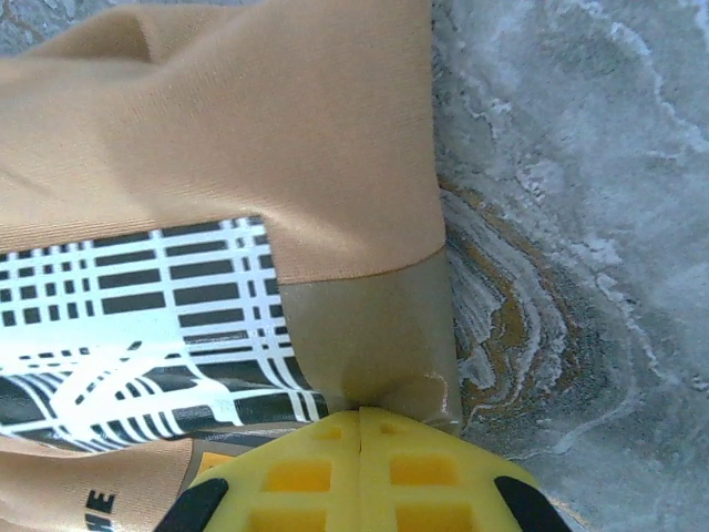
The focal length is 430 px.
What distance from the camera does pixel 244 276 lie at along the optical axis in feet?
0.25

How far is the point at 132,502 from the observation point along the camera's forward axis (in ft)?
0.34

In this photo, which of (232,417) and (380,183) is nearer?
(380,183)

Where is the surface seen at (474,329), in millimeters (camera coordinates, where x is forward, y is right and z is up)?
(81, 22, -12)

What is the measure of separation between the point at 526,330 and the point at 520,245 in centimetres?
1.6

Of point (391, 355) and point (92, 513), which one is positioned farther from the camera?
point (92, 513)

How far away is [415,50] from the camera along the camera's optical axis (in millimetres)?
64

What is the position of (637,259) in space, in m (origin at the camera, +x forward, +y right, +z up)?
(0.068, 0.045, 0.001)

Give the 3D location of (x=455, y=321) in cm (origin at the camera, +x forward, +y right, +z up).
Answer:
(8.2, 1.9, -1.1)

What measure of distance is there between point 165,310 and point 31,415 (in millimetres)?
47

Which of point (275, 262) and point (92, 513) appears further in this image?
point (92, 513)

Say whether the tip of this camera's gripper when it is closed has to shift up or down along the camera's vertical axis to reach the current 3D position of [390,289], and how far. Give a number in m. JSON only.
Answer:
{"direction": "up", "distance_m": 0.031}

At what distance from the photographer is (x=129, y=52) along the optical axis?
3.10 inches

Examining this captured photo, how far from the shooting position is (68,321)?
0.08m

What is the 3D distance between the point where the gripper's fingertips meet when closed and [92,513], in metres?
0.07

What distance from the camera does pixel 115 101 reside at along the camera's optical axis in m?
0.07

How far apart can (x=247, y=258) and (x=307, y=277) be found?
0.036 feet

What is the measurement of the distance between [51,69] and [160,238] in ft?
0.12

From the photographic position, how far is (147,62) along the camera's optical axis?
0.08 m

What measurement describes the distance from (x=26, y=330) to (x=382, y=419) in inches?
2.84

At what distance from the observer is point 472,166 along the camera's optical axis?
0.07 metres

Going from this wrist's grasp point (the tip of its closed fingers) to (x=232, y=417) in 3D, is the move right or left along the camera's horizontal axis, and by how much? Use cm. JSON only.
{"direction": "left", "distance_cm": 2.7}

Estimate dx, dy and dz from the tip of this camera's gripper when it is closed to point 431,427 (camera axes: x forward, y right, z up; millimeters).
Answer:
(-12, 13, 5)

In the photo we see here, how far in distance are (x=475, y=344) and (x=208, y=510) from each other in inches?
2.06

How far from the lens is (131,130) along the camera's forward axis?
0.235 ft
